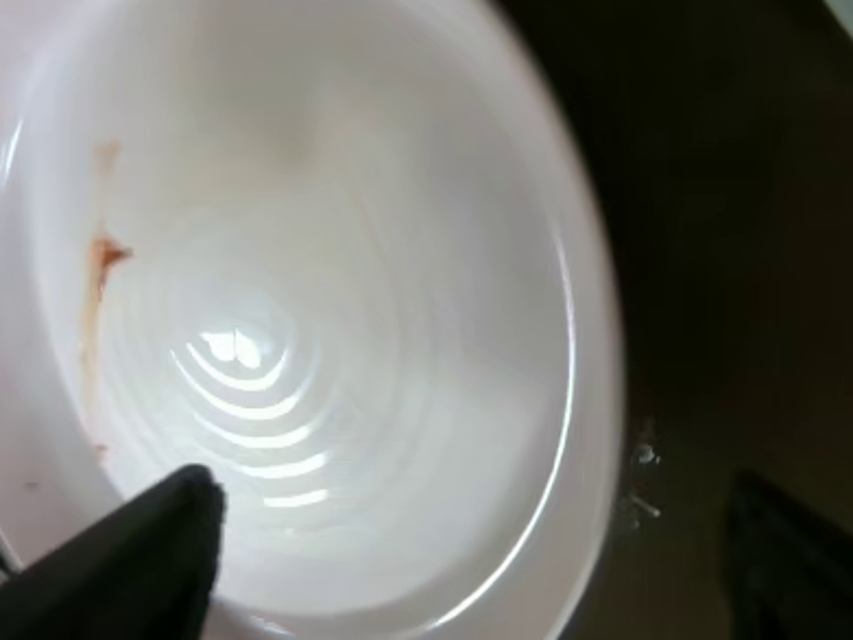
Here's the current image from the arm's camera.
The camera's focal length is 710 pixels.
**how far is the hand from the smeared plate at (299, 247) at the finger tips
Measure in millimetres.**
Around 81 millimetres to the smeared plate at (299, 247).

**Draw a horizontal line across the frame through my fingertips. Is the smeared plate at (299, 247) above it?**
Yes.

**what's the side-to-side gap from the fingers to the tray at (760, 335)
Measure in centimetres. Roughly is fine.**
Around 5 centimetres to the right.

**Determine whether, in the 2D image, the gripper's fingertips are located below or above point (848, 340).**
In the 2D image, the gripper's fingertips are below point (848, 340).

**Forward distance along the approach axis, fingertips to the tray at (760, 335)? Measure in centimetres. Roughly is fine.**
About 3 centimetres, forward only.

